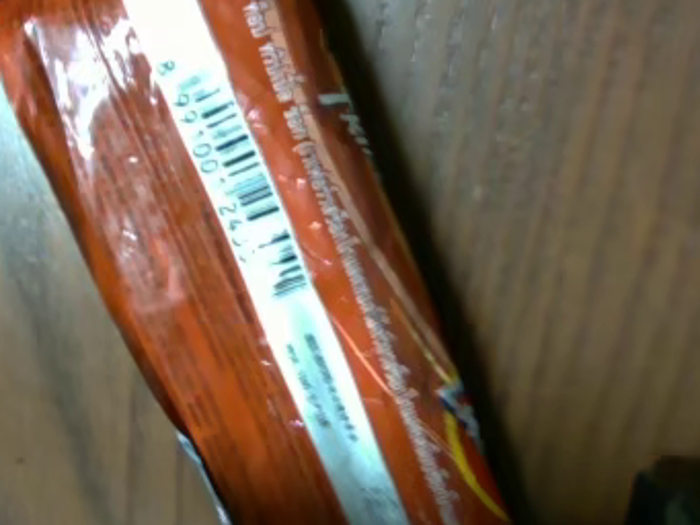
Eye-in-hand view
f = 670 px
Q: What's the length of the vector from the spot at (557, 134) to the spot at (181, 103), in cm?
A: I get 5.1 cm.
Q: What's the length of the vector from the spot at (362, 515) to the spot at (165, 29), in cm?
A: I get 7.3 cm.
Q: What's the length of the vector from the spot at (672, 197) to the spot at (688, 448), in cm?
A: I get 3.7 cm.
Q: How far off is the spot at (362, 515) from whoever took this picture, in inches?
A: Around 3.8 in.
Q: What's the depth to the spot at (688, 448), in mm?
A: The camera is 101 mm from the spot at (688, 448).
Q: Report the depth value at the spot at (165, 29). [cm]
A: 8.6 cm, roughly.
